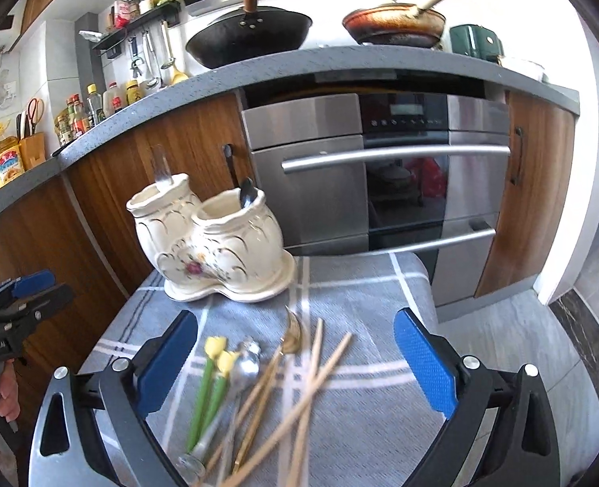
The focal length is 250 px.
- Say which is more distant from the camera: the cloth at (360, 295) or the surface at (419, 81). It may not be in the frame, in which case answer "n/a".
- The surface at (419, 81)
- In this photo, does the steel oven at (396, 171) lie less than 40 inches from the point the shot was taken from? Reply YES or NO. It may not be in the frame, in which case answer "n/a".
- YES
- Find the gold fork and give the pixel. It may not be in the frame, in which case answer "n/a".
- (292, 335)
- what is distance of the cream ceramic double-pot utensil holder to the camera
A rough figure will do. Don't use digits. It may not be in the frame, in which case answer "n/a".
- Nine inches
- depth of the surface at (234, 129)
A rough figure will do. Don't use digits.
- Fifteen inches
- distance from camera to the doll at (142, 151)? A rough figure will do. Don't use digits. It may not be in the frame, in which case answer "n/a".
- n/a
